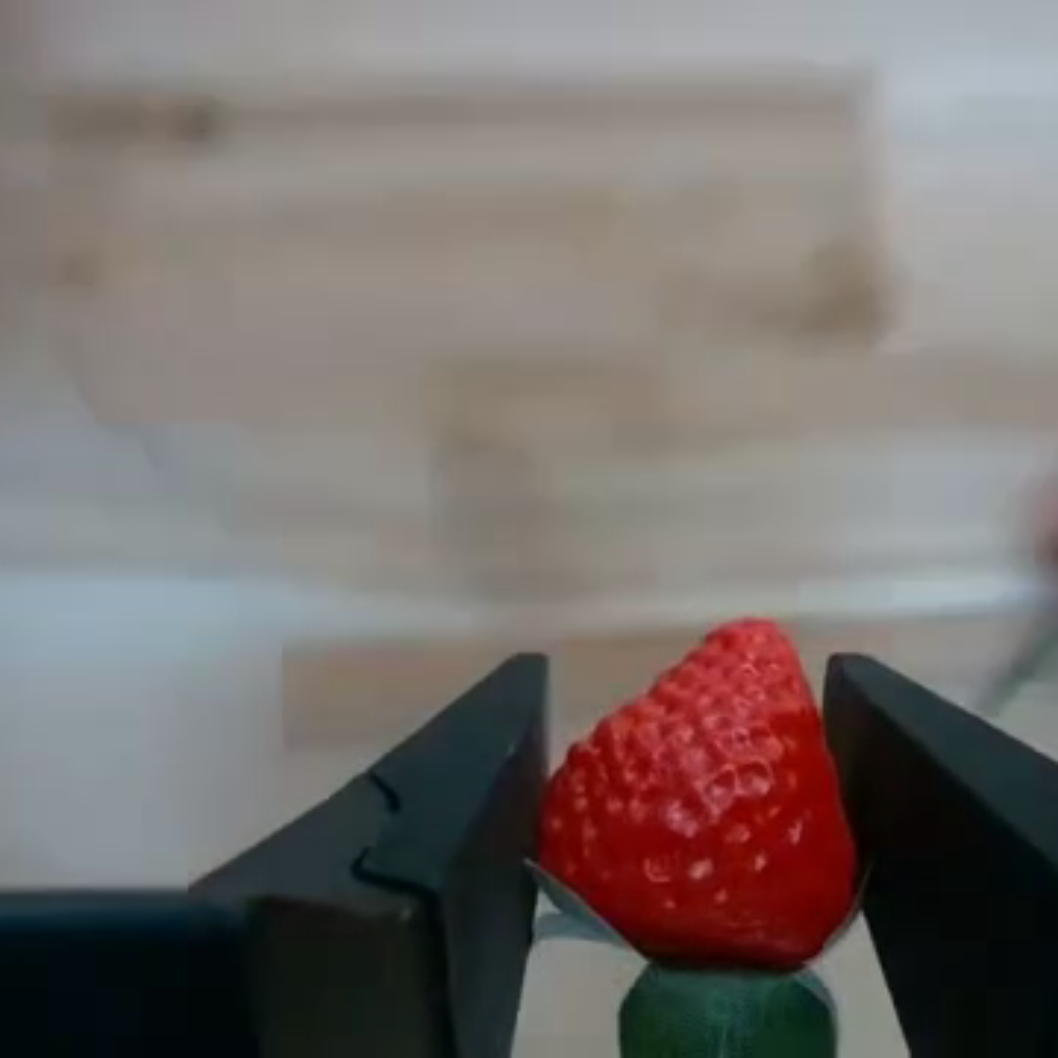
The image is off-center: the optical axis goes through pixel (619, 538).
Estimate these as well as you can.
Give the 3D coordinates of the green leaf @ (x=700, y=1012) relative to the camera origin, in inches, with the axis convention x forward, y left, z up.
(3.4, -0.3, -1.7)
